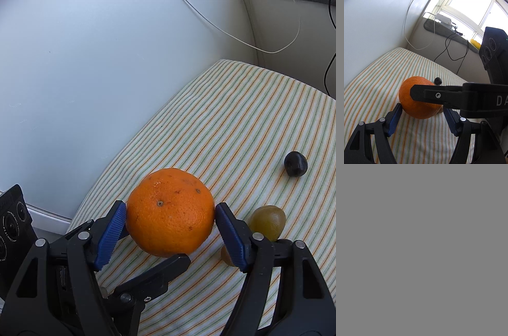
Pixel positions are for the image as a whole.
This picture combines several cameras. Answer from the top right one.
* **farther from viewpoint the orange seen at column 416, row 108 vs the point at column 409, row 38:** The point at column 409, row 38.
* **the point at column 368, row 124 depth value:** 57 mm.
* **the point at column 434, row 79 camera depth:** 255 mm.
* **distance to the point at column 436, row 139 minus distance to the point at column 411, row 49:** -374 mm.
